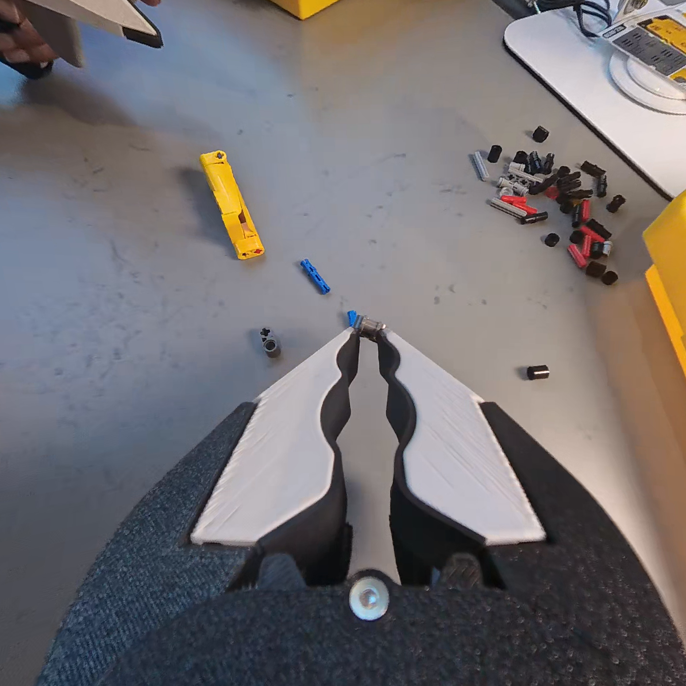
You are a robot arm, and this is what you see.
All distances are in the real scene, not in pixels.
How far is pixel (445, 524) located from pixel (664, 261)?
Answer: 19.3 cm
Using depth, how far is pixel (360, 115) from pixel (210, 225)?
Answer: 13.8 cm
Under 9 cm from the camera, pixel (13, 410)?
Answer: nope
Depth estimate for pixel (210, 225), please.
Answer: 23.1 cm
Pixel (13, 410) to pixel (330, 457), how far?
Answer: 18.9 cm
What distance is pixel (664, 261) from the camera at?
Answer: 16.8 cm
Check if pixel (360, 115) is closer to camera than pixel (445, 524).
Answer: nope
